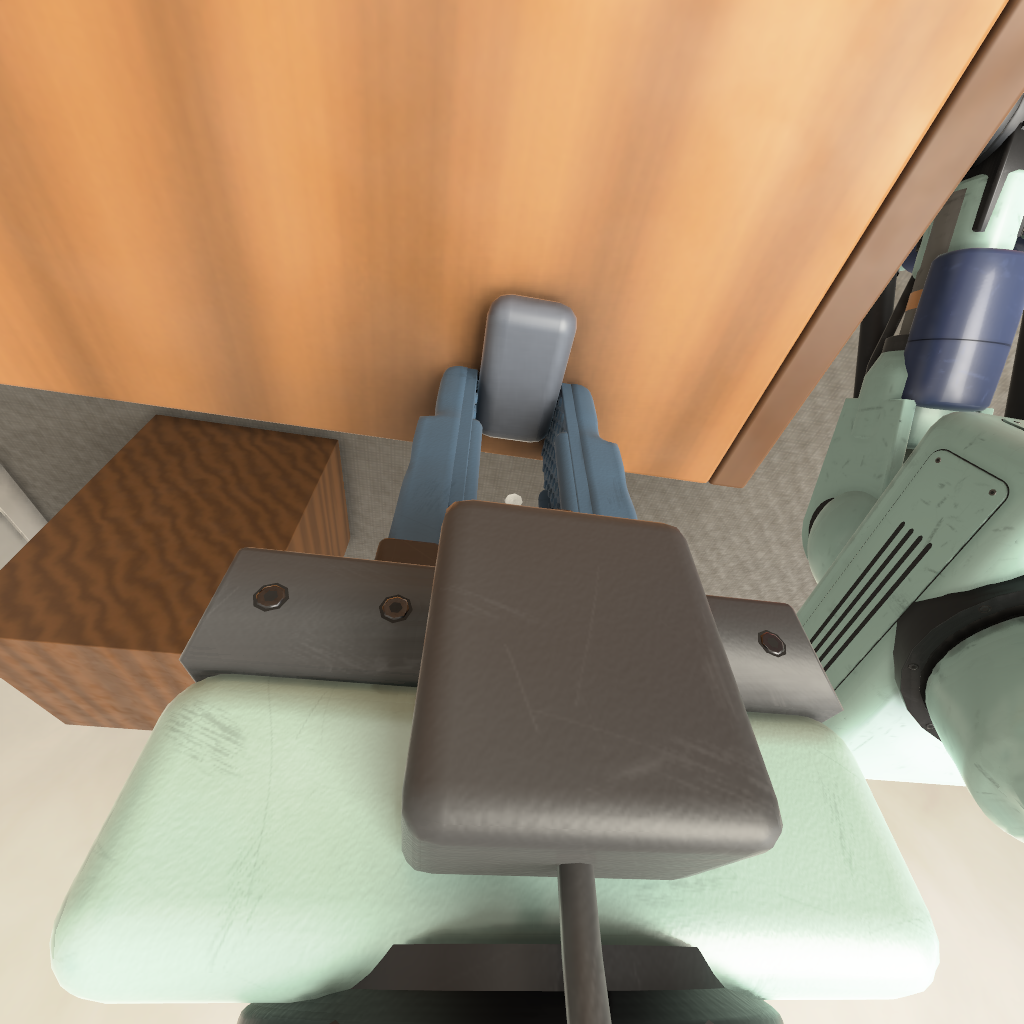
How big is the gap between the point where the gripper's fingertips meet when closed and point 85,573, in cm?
91.8

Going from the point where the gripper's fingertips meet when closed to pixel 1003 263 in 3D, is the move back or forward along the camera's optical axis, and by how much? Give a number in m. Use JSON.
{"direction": "forward", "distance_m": 0.200}

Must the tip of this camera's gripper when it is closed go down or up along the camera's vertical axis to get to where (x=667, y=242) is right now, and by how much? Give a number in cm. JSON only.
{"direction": "up", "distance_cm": 3.6}

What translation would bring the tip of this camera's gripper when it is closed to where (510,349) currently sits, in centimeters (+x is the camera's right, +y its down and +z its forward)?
(-0.1, -1.1, -2.8)

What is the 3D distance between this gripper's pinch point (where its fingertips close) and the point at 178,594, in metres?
0.819

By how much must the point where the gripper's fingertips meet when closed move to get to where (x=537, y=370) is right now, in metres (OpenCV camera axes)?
(0.007, -0.007, -0.024)

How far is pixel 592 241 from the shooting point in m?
0.118

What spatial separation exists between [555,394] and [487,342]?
0.083 ft

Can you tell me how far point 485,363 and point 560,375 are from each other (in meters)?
0.022

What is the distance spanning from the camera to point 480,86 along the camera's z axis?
98 mm

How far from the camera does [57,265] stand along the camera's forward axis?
125mm

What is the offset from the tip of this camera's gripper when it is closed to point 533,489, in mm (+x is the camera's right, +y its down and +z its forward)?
(55, -24, 1025)

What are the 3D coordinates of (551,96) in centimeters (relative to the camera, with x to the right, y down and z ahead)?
(0.8, -8.9, 9.9)

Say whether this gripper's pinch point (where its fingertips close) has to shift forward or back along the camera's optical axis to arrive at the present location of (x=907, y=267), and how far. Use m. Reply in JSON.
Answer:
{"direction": "forward", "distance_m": 0.485}

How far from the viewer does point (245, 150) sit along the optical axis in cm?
10.6

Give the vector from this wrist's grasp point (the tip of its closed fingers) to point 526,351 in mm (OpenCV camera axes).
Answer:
(4, -11, -28)

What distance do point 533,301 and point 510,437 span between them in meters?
0.042

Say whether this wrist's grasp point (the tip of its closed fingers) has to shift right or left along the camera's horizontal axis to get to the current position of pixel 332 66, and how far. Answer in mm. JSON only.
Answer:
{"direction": "left", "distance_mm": 38}

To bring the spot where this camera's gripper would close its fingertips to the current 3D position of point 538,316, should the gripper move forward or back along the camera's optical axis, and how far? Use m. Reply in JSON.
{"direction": "back", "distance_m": 0.033}

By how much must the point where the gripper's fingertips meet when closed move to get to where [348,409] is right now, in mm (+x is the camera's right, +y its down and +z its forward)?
(-55, -1, 1)
